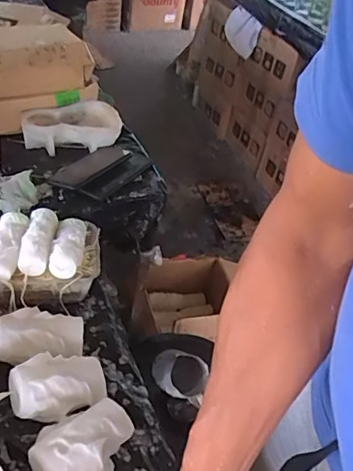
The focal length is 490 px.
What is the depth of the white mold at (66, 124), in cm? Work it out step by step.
Edge pixels: (23, 138), (122, 121)
True size ≈ 19.1 cm
Size in the image = √((122 - 23)² + (138 - 121)²) = 100 px
Depth = focal length × true size / size in the image = 490 × 19.1 / 100 = 93.6 cm
